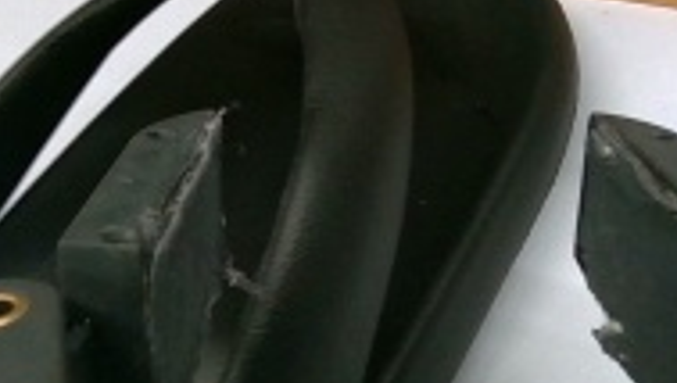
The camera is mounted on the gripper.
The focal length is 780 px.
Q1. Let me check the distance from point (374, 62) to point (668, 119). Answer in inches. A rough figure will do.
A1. Roughly 4 in.

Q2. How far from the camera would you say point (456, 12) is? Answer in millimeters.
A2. Maybe 217 mm.

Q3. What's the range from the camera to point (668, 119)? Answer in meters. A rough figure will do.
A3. It's roughly 0.20 m from the lens.

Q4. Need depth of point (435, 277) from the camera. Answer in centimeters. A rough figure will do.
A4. Maybe 16 cm.

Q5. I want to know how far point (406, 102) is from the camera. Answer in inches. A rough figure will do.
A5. Approximately 6 in.

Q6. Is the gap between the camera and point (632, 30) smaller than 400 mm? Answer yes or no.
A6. Yes

